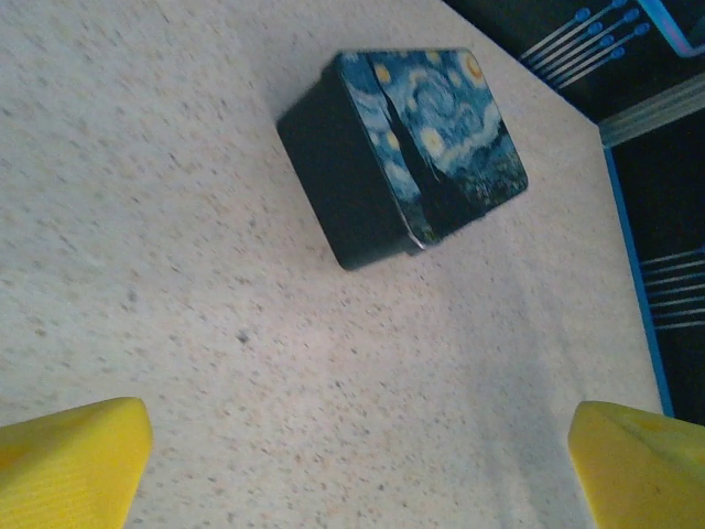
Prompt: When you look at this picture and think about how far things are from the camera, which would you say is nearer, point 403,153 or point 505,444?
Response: It's point 403,153.

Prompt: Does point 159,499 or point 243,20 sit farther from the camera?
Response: Point 243,20 is the farther one.

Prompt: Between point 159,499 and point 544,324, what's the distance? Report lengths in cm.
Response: About 40.3cm.

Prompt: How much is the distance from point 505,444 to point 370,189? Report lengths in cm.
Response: I get 26.1cm.

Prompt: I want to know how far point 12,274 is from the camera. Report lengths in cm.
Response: I'd estimate 19.0cm.

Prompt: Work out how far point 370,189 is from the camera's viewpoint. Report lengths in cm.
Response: 26.1cm, roughly.

